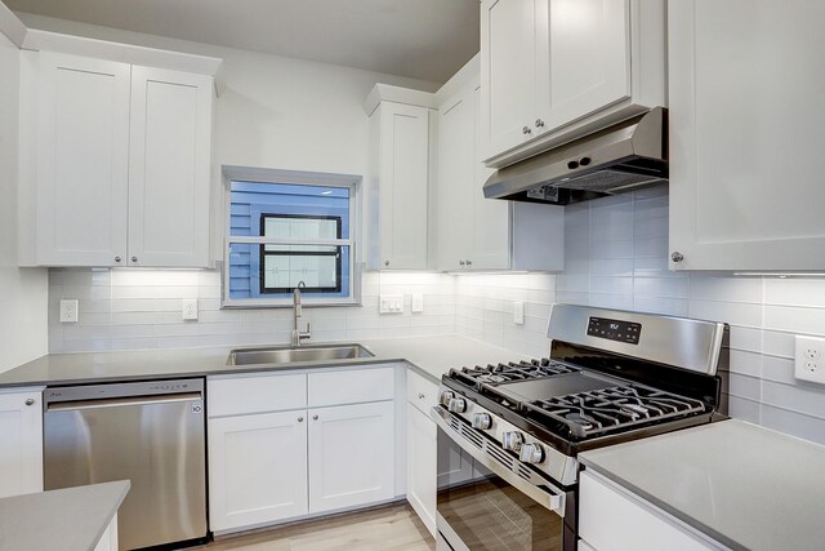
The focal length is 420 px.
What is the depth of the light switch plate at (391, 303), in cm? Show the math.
Edges: (378, 304), (403, 304)
Actual span ~ 17.2 cm
Span in the image = 403 - 378 = 25 px
Depth = focal length * actual span / span in the image = 420 * 17.2 / 25 = 289.0 cm
